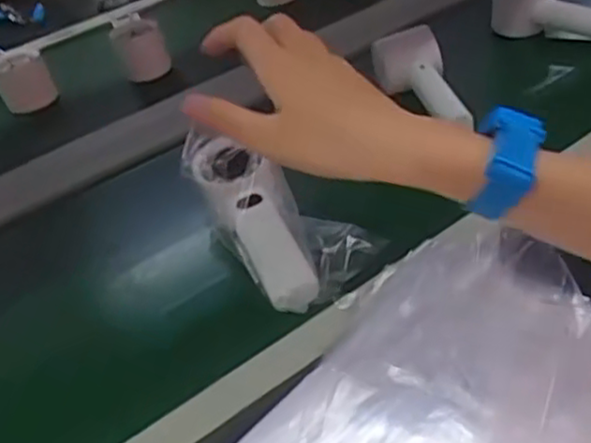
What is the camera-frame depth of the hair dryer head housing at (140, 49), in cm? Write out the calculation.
Edges: (128, 18), (156, 79)
True size across the view ≈ 7.7 cm
Apparent size = sqrt((156 - 128)^2 + (79 - 18)^2) = 67 px
Focal length ≈ 720 px
Distance = focal length * true size / apparent size = 720 * 7.7 / 67 = 82.7 cm
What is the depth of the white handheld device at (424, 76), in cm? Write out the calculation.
Edges: (419, 25), (468, 127)
True size across the view ≈ 10.5 cm
Apparent size = sqrt((468 - 419)^2 + (127 - 25)^2) = 113 px
Distance = focal length * true size / apparent size = 720 * 10.5 / 113 = 66.9 cm
